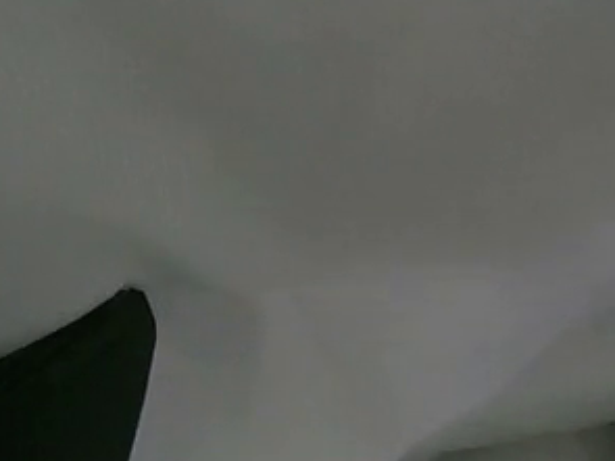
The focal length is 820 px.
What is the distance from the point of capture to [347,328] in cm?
13.6

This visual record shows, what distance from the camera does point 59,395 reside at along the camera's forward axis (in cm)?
12.0

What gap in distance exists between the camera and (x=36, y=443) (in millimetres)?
113

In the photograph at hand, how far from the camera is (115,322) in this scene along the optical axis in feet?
0.473
